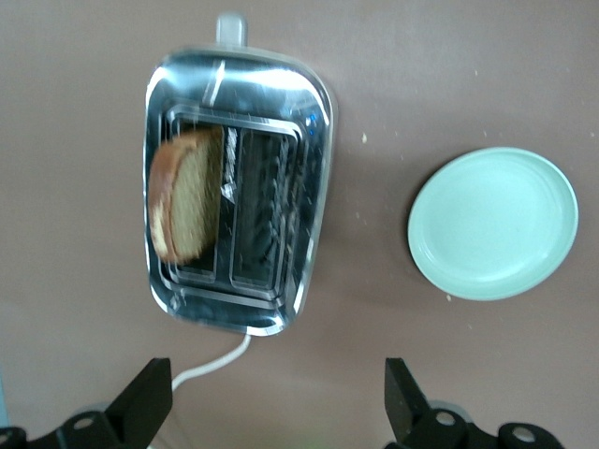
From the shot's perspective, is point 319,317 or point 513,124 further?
point 319,317

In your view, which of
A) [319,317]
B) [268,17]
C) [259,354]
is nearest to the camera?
[268,17]

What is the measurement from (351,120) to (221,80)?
0.214 meters

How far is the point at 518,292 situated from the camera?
0.473 meters

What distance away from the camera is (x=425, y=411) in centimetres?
11.2

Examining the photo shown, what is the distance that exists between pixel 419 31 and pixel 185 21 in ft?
0.899

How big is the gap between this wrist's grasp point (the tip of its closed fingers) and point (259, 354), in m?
0.448

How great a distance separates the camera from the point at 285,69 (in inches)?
10.51

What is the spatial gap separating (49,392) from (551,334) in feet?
2.811

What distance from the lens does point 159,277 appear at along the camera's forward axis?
33.6cm

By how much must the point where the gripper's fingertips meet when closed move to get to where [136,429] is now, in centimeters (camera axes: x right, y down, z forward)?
(-4.5, 0.4, -4.5)

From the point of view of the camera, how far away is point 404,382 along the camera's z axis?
0.414ft

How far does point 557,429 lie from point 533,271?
0.299 metres

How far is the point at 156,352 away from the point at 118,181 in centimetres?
29.3

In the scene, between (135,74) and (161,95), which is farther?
(135,74)

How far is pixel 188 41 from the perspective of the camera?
1.433 feet

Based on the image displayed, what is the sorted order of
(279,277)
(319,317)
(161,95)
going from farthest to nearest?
(319,317) → (279,277) → (161,95)

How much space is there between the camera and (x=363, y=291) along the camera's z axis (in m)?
0.525

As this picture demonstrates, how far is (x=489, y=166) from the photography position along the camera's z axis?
43.6 cm

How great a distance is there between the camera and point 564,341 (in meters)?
0.517

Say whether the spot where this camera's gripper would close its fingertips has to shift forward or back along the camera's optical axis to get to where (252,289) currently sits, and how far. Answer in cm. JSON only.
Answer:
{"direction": "forward", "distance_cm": 17.1}

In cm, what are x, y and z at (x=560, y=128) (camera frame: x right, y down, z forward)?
(30.5, -11.8, 42.5)

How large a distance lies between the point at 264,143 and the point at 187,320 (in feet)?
0.614

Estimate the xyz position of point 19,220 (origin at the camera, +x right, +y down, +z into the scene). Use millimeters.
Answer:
(-433, -13, 549)

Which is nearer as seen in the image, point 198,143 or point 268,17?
point 198,143

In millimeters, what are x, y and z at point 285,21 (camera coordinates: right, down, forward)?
(-19, -241, 418)

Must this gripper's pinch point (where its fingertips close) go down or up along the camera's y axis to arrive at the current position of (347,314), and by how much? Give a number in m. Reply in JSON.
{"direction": "down", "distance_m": 0.067}
